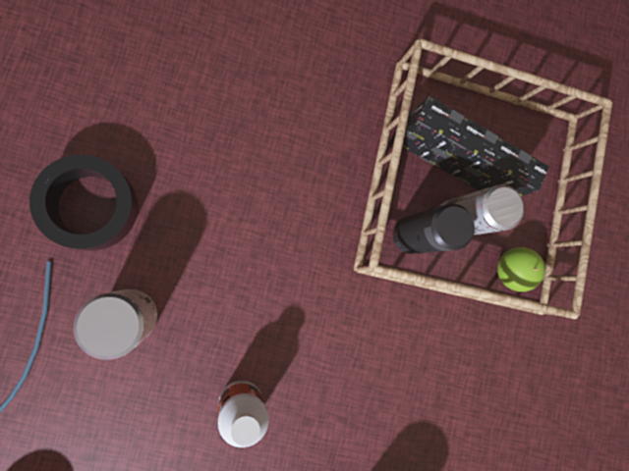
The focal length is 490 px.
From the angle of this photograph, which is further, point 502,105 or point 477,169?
point 502,105

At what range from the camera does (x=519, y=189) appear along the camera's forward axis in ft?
2.113

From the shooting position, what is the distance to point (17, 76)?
603mm

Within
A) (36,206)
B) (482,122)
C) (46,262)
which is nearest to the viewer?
(36,206)

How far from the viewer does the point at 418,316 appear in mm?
679

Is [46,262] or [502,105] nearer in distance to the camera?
[46,262]

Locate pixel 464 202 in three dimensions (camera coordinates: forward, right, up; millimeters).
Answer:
(613, 186, 41)

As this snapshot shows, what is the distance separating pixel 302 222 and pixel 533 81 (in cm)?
35.8

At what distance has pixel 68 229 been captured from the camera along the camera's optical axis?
59.9 cm

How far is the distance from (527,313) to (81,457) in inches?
24.22

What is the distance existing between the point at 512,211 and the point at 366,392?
0.298 meters

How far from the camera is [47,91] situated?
60.9 centimetres

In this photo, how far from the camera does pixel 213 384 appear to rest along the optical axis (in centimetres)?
62.1

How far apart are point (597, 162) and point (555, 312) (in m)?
0.211

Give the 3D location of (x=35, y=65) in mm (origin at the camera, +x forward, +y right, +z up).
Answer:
(608, -343, 210)

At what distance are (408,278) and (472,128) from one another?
0.203m

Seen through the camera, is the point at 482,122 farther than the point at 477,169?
Yes

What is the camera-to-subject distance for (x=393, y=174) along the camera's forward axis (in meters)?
0.603

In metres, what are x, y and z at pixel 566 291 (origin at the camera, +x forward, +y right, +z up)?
(0.725, 0.370, -0.083)

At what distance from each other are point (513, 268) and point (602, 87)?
1.124 feet

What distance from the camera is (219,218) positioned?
2.090 ft

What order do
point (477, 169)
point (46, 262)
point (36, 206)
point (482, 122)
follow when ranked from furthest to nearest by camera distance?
point (482, 122) → point (477, 169) → point (46, 262) → point (36, 206)

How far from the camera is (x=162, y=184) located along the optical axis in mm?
627
